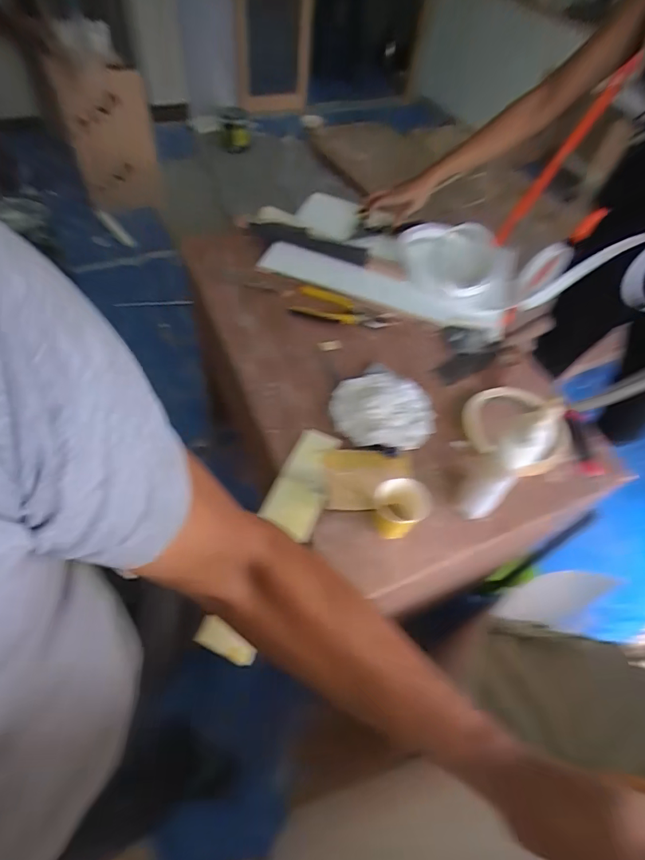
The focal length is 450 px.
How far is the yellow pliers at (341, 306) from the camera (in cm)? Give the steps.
Edges: (284, 295), (395, 322)
Real size across the line of sight ≈ 25.7 cm
Size in pixels = √((395 - 284)² + (322 - 295)²) = 114 px
Depth = focal length × real size / size in pixels = 450 × 25.7 / 114 = 101.4 cm
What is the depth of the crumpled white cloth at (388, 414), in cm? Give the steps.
Edges: (328, 409), (433, 409)
Real size across the line of sight ≈ 19.7 cm
Size in pixels = 433 - 328 = 105 px
Depth = focal length × real size / size in pixels = 450 × 19.7 / 105 = 84.4 cm
